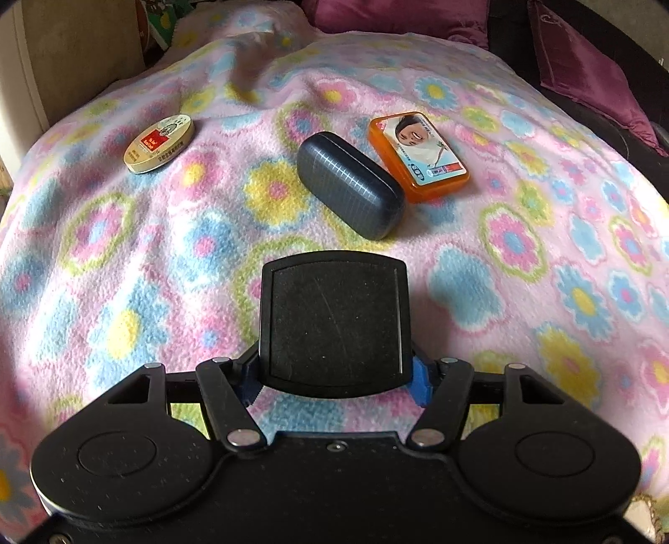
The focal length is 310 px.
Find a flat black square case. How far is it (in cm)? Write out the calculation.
Location: (334, 322)
Edges: (260, 324), (410, 324)
Size in pixels = 410 − 260 = 150 px
Actual size ≈ 6.2 cm
Distance = focal length × actual size / size in pixels = 310 × 6.2 / 150 = 12.8 cm
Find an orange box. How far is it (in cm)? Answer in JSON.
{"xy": [418, 154], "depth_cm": 23.1}
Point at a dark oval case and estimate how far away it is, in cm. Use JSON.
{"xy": [350, 184], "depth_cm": 19.0}
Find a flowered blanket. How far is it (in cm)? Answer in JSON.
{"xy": [125, 260], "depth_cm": 17.9}
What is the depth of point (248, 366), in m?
0.110
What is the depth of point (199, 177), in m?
0.215
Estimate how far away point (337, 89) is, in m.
0.296
